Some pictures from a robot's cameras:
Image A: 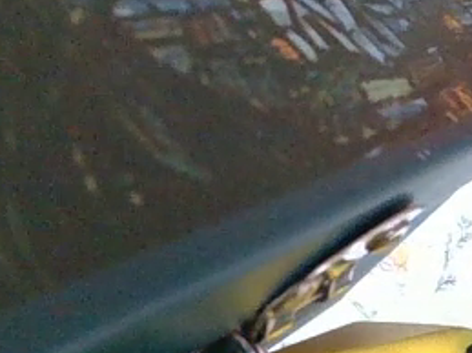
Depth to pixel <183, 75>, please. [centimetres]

about 6.8 cm

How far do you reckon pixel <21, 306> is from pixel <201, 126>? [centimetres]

about 2.5 cm

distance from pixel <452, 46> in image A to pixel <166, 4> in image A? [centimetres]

about 4.8 cm

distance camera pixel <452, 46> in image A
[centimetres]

about 10.2 cm

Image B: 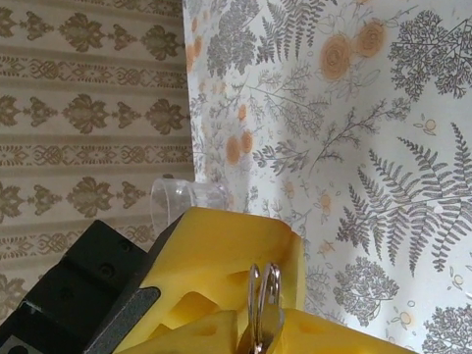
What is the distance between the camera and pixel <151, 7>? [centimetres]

about 73.2 cm

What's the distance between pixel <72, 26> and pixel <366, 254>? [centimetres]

about 61.4 cm

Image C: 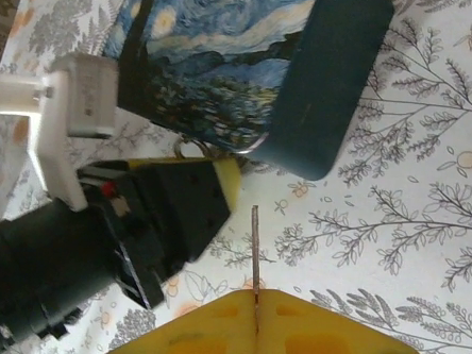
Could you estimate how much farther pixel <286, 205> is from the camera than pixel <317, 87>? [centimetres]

about 5.6 cm

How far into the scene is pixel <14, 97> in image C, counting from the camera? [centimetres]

about 21.3 cm

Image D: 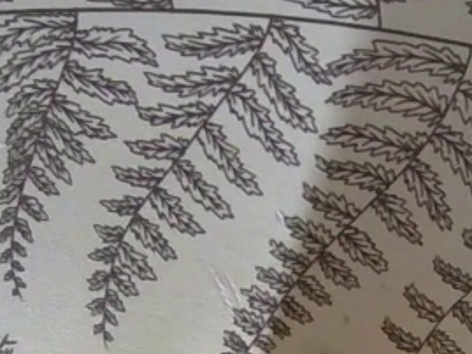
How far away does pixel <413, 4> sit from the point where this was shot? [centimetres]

about 8.3 cm

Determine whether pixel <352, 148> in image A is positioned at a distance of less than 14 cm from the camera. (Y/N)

Y

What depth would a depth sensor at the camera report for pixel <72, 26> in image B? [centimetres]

about 66.5 cm

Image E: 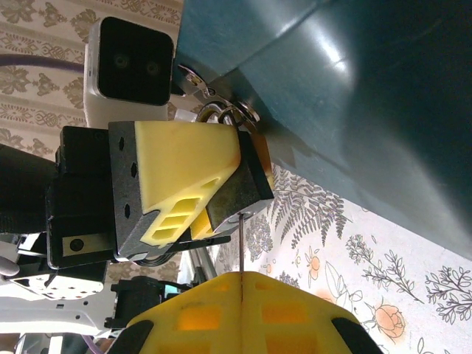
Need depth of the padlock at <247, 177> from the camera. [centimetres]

about 10.0 cm

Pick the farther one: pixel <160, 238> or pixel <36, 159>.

pixel <36, 159>

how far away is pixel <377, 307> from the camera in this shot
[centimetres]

about 16.1 cm

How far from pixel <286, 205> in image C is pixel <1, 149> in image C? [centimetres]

about 45.7 cm

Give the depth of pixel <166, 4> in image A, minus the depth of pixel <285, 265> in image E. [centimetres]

-19.1 cm

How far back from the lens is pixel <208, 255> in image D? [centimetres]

about 8.7 cm

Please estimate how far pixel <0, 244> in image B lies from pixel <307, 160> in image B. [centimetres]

about 48.8 cm

